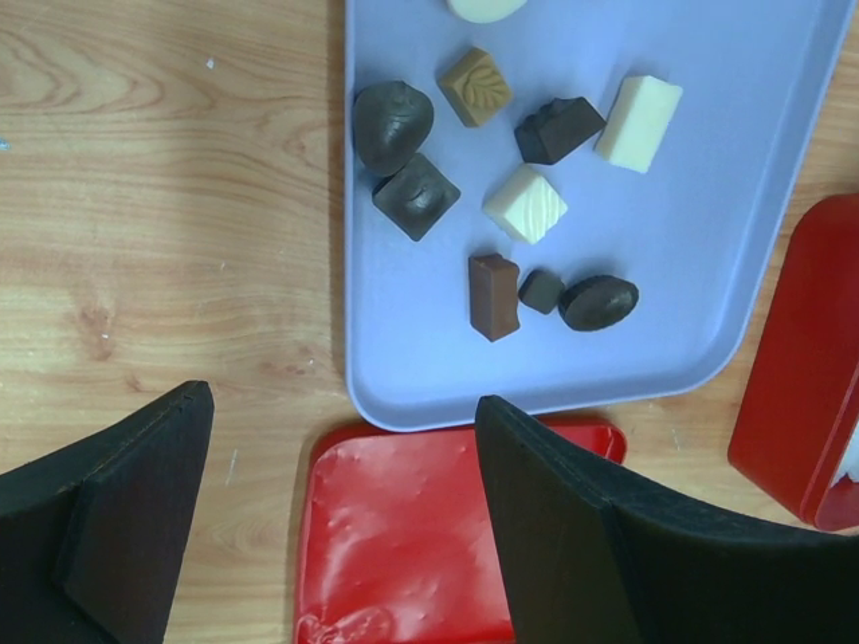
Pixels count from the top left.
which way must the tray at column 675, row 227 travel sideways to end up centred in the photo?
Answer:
Left.
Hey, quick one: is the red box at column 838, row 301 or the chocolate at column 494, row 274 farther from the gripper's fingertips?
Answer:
The red box.
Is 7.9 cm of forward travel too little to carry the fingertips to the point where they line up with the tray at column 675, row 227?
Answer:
Yes.
